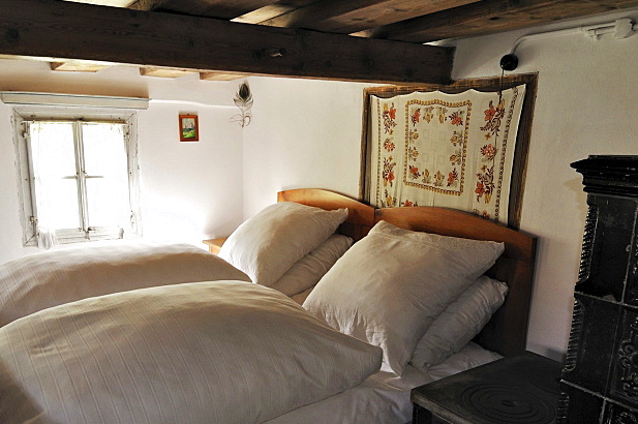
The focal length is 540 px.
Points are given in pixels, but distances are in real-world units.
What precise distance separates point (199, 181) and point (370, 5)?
8.13 ft

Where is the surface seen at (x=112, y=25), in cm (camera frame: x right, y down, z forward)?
(-63, -56, 169)

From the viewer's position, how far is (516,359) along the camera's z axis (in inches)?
80.6

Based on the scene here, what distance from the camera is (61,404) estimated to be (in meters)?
1.35

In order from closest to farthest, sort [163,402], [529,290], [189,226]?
[163,402] < [529,290] < [189,226]

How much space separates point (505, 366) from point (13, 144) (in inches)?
120

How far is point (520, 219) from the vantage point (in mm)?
2206

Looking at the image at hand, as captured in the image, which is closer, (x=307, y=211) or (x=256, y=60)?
(x=256, y=60)

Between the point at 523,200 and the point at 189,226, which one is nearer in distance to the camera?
the point at 523,200

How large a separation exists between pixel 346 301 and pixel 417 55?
1.08 meters

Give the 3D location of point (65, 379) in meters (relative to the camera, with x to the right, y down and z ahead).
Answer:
(-0.69, 0.45, 1.42)

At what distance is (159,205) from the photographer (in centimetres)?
383

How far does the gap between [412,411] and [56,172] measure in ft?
8.97

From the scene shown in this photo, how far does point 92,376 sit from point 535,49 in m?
1.93

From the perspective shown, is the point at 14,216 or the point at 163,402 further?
the point at 14,216

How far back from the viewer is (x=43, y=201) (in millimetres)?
3401

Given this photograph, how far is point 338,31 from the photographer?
2.15m

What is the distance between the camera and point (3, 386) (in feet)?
4.74

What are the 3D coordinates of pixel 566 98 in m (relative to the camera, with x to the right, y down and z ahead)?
(0.90, -0.41, 2.05)

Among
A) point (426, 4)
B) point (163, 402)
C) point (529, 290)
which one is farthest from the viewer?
point (529, 290)

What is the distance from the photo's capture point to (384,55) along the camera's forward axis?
224 cm

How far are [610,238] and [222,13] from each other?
1359mm

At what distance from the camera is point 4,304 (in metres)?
2.11
